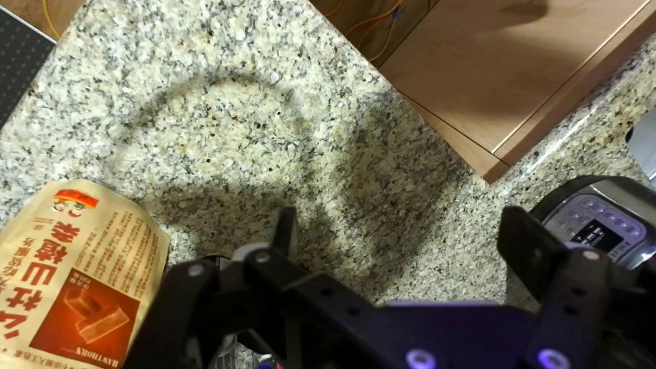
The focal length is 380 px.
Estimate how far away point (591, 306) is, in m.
0.088
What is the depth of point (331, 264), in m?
0.574
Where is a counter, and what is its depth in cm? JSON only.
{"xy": [246, 138], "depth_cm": 44.5}
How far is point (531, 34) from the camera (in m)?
0.802
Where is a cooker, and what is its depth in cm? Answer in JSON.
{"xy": [600, 220], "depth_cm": 50.8}
